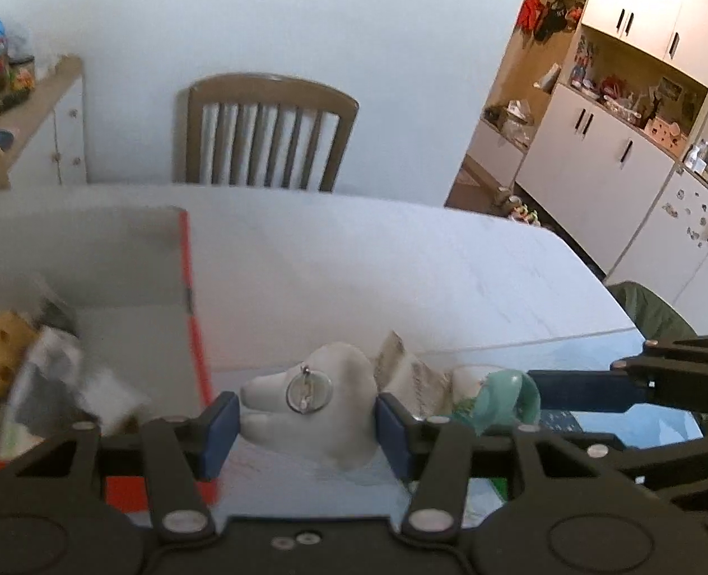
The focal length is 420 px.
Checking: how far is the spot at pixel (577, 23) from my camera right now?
Roughly 2.156 m.
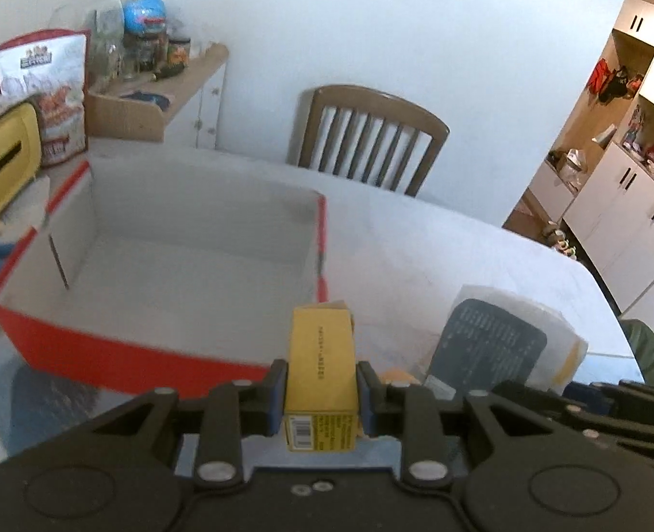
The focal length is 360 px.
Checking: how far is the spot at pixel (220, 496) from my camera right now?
Roughly 0.051 m.
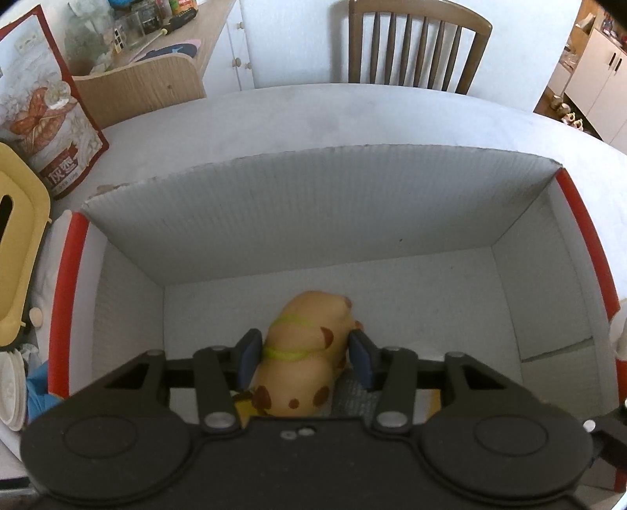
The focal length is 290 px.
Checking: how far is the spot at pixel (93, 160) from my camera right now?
Roughly 0.268 m.
